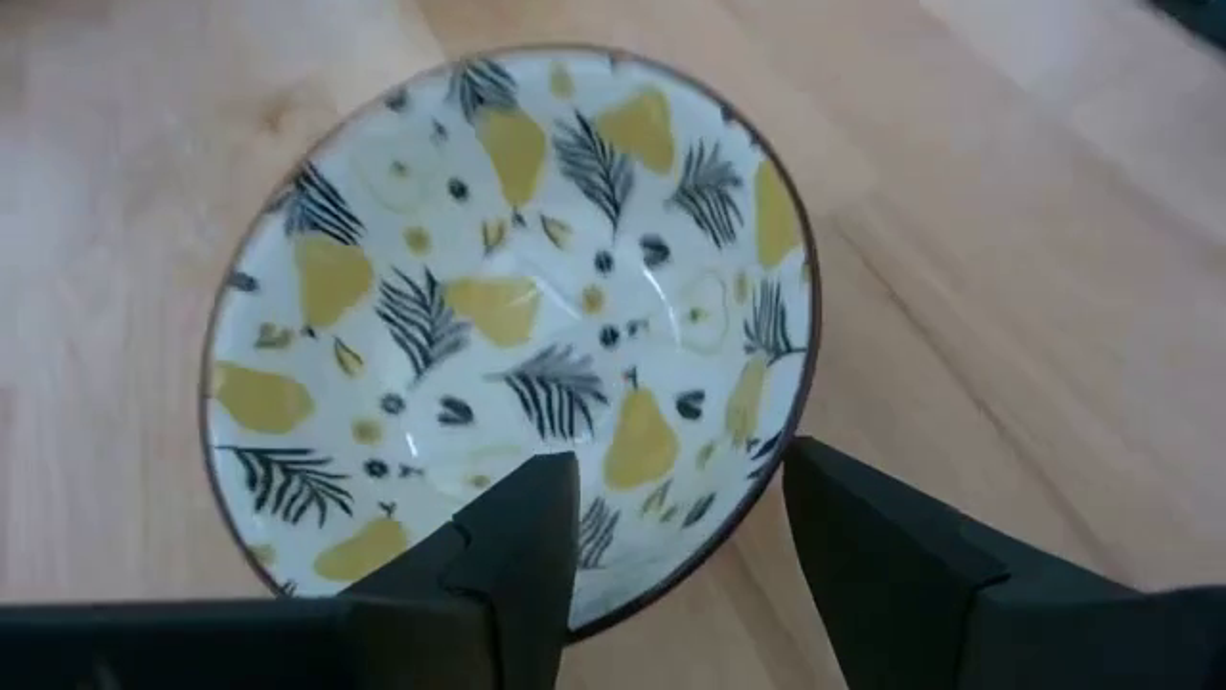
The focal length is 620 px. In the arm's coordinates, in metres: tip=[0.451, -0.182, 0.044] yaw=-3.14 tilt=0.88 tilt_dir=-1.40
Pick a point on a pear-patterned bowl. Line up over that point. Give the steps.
Pear-patterned bowl: at (510, 315)
Going straight down, the gripper lands at: (685, 484)
Offset right in the image ≈ -0.041 m
Offset up in the image ≈ 0.046 m
Image right, in the arm's axes = (cos(yaw), sin(yaw)) = (cos(-3.14), sin(-3.14)) = (-1.000, -0.002)
Image up, in the arm's axes = (-sin(yaw), cos(yaw)) = (0.002, -1.000)
Move = offset right · image right + offset up · image up = -0.041 · (-1.000, -0.002) + 0.046 · (0.002, -1.000) = (0.041, -0.046) m
Target = tip + move = (0.451, -0.182) + (0.041, -0.046) = (0.492, -0.228) m
Distance to move = √(0.041² + (-0.046)²) = 0.062 m
Lined up before moving (within 0.02 m)? 0.062 ≥ 0.02, so no
